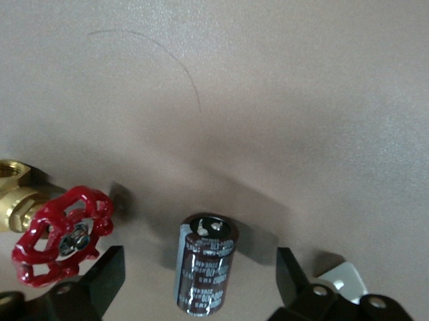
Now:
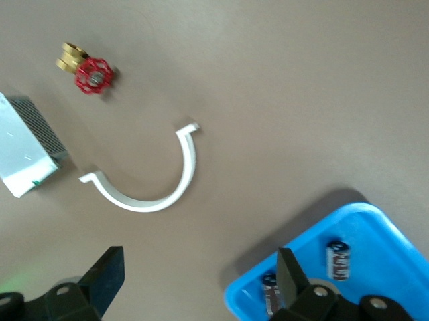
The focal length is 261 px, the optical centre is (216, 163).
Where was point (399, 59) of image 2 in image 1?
out of view
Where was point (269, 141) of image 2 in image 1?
out of view
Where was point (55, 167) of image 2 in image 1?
out of view
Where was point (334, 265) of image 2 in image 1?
out of view
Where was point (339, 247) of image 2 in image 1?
out of view
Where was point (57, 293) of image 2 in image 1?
on the gripper
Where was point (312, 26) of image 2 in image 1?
out of view
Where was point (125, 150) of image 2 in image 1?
out of view
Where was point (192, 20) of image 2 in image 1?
[294, 15]
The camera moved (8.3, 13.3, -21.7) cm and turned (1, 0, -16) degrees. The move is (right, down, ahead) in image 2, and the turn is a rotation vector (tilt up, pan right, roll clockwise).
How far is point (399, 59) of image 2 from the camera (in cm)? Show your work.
Match in image 1: out of view, so can't triangulate
Depth by eye ≈ 30.8 cm
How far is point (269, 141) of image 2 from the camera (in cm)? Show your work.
Match in image 1: out of view, so can't triangulate
Depth by eye ≈ 35.6 cm
